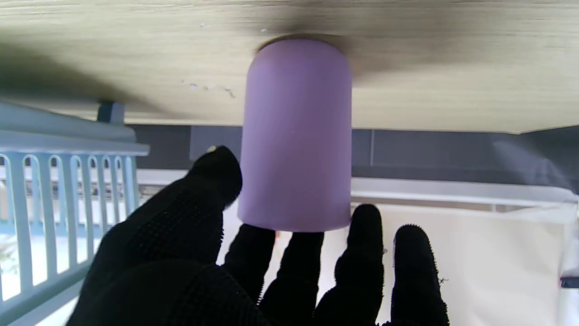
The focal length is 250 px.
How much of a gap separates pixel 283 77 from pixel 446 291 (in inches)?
19.96

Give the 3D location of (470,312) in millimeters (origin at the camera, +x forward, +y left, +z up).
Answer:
(430, -333, -254)

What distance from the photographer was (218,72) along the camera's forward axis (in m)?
0.191

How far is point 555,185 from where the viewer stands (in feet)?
1.280

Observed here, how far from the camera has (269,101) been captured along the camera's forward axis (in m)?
0.126

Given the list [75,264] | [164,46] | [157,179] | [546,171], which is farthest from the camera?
[157,179]

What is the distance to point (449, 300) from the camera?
438mm

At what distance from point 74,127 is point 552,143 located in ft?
2.097

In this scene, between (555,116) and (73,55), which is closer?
(73,55)

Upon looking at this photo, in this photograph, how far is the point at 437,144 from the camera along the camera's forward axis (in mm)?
443

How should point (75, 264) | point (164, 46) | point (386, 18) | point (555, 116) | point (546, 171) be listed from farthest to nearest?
point (546, 171) > point (555, 116) > point (75, 264) > point (164, 46) > point (386, 18)

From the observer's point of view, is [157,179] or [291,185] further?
[157,179]

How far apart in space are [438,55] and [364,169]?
13.36 inches

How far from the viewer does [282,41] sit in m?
0.132

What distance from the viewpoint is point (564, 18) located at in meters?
0.106

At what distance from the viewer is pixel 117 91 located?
0.257 metres

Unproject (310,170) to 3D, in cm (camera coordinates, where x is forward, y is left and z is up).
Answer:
(11.8, -1.4, -0.2)

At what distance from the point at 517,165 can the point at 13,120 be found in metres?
0.638

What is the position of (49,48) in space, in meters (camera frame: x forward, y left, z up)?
(0.158, 0.151, 0.077)

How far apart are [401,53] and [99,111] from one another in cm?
35.0

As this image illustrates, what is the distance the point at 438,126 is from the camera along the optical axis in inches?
15.25

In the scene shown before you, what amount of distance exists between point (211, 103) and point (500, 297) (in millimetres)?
564

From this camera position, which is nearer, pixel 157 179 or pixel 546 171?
pixel 546 171
